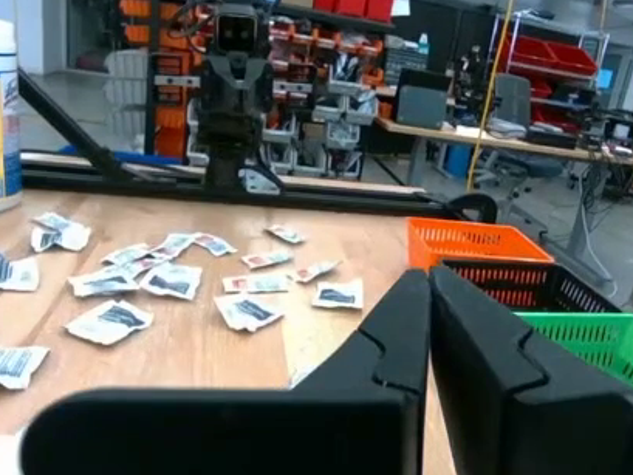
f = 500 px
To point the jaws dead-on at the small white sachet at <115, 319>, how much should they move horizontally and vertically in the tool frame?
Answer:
left 0.225 meters, then down 0.178 meters
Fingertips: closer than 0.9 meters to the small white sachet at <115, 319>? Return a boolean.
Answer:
true
